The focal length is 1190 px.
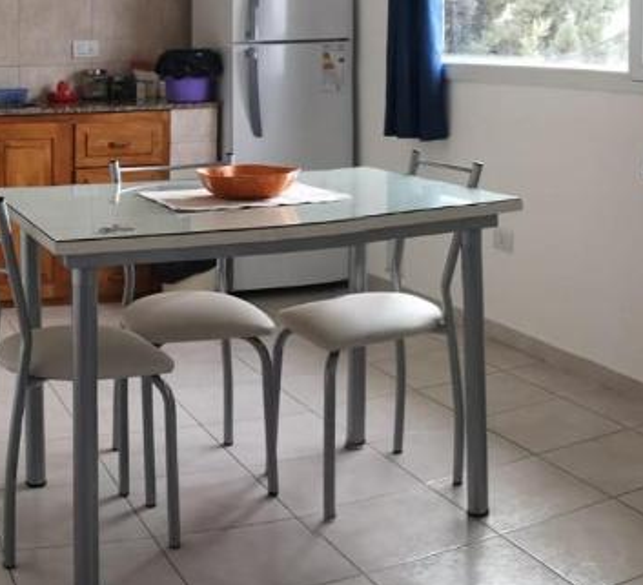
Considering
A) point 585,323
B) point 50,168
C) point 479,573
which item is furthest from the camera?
point 50,168

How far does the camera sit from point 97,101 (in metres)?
5.77

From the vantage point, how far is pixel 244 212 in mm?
2889

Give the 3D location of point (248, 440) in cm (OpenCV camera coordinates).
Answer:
(-23, 45, 373)

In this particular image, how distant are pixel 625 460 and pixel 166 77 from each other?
285 cm

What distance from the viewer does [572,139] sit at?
4328mm

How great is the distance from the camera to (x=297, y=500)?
10.8ft

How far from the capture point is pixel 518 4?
183 inches

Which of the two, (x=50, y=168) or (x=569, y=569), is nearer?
(x=569, y=569)

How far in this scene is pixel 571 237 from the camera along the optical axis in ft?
14.4

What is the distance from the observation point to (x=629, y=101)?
13.4 feet

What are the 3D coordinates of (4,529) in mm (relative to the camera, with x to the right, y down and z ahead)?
(-756, 565, 2852)

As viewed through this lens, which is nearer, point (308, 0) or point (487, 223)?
point (487, 223)

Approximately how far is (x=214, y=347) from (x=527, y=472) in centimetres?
166

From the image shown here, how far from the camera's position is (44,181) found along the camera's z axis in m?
5.38

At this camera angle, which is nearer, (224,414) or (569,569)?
(569,569)

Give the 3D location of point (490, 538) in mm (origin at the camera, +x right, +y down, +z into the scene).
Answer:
(403, 592, 3109)

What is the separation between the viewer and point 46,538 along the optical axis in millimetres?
2974

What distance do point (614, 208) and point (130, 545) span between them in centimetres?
210

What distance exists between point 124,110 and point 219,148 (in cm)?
49

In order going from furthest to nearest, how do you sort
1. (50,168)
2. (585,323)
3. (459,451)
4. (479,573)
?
(50,168)
(585,323)
(459,451)
(479,573)

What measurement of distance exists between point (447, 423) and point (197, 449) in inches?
32.4

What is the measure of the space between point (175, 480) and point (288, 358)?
5.87 feet
